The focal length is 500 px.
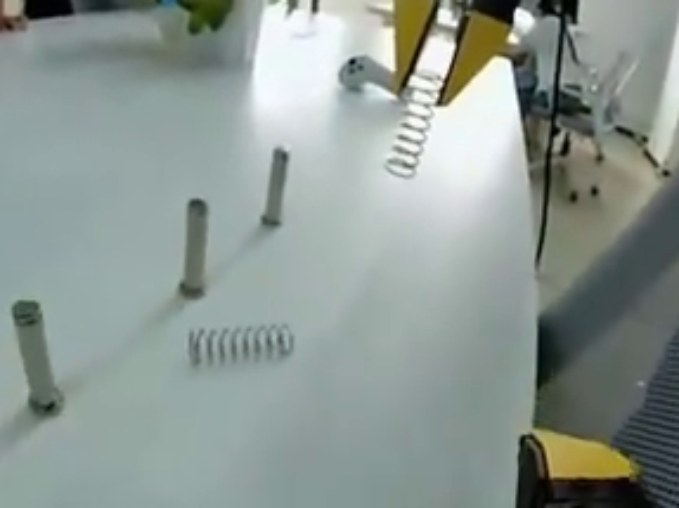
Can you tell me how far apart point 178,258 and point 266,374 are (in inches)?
4.26

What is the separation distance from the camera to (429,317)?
1.002 ft

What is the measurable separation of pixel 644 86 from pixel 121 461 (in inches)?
216.48

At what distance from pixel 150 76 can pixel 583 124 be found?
308.5 cm

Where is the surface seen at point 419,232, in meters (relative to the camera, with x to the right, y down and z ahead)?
(0.064, -0.016, 0.397)

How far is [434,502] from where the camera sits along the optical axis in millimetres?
195

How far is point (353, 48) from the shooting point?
1.148 meters

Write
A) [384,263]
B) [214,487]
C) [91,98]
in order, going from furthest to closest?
[91,98], [384,263], [214,487]

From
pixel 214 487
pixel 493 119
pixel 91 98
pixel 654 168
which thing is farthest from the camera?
pixel 654 168

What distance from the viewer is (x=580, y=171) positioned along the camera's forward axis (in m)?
3.563

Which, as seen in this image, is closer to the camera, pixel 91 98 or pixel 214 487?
pixel 214 487

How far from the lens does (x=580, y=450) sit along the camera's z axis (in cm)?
10.3

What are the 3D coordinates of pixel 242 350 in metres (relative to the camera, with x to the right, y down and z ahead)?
(-0.048, 0.050, 0.250)

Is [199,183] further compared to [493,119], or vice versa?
[493,119]

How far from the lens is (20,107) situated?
47.7cm

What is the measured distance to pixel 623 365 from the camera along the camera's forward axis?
26.3 centimetres

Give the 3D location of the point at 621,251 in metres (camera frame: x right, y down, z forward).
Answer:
(0.184, 0.003, 0.290)

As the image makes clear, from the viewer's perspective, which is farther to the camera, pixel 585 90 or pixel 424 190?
pixel 585 90

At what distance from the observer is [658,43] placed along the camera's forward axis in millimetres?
3992

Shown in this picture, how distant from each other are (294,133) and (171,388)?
0.375 meters

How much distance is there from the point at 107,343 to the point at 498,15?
0.243 m

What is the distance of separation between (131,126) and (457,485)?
0.451 meters

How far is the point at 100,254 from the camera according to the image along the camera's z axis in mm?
288
